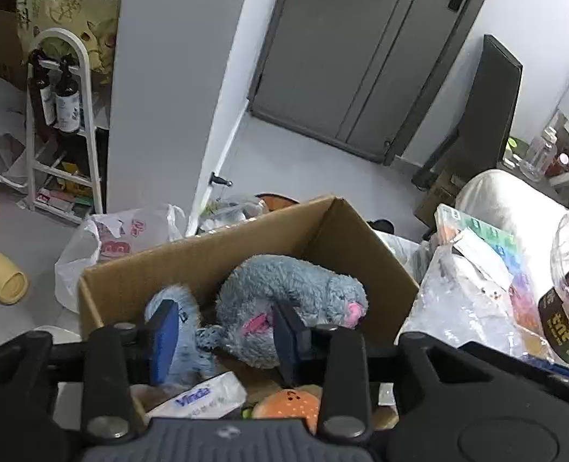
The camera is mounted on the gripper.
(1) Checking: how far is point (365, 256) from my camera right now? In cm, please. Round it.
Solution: 30 cm
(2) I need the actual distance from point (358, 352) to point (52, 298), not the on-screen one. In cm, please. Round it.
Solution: 108 cm
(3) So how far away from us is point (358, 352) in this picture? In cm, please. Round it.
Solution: 9 cm
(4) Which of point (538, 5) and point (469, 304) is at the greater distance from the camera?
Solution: Point (538, 5)
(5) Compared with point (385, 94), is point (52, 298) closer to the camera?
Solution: Yes
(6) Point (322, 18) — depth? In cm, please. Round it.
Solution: 151 cm
